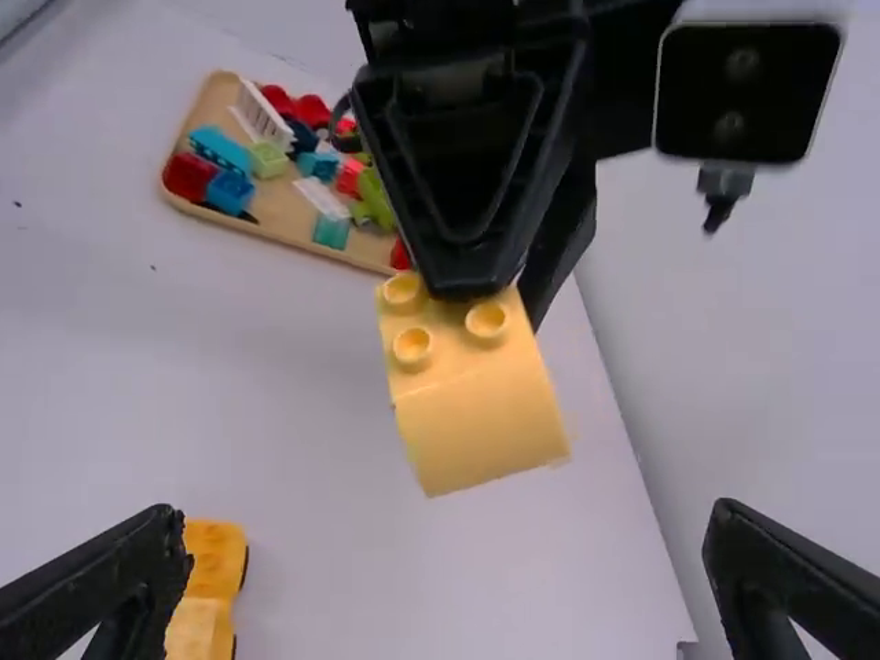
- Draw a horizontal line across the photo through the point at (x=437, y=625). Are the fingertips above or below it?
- In the photo, the fingertips are above the point at (x=437, y=625).
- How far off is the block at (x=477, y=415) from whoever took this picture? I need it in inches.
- It's 4.1 inches away.
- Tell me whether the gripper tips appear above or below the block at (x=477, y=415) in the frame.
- In the frame, the gripper tips are below the block at (x=477, y=415).
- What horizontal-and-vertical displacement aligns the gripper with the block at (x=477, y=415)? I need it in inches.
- The offset is 0.2 inches to the right and 0.5 inches up.
